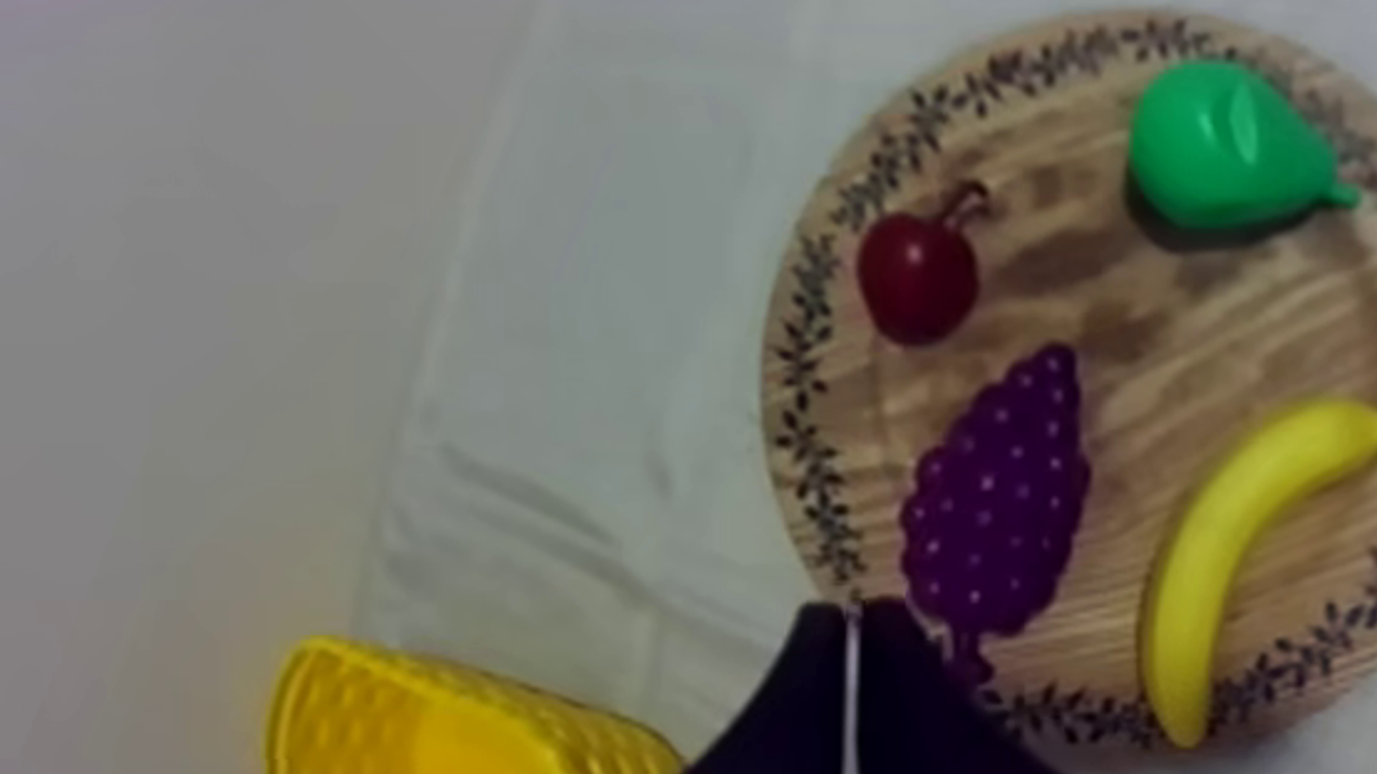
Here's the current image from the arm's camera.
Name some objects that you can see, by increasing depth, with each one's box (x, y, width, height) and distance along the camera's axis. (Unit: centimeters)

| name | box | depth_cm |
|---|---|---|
| green toy pear | [1129, 60, 231, 168] | 32.4 |
| purple toy grapes | [901, 345, 191, 340] | 36.0 |
| red toy cherry | [856, 181, 131, 164] | 38.7 |

